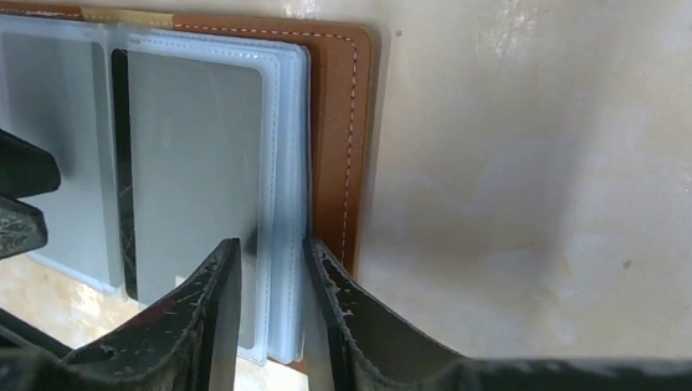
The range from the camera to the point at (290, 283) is 0.153 m.
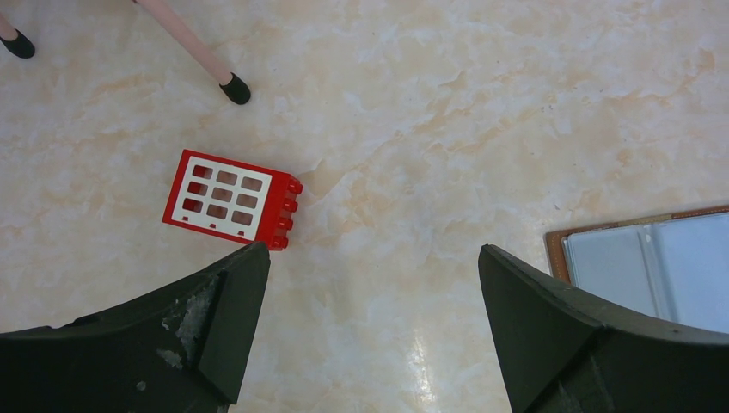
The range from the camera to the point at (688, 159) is 0.309 m.
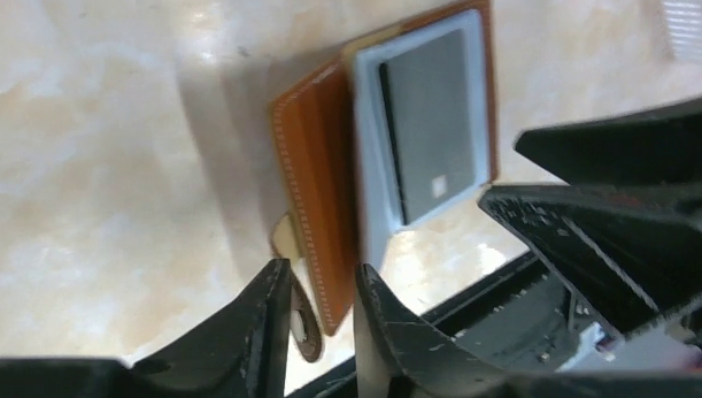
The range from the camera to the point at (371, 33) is 0.220 m.
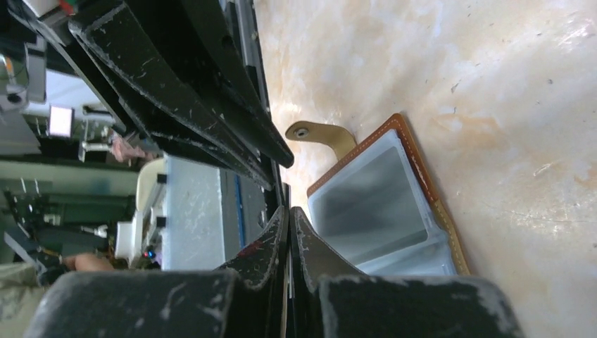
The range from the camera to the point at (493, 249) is 0.131 m.
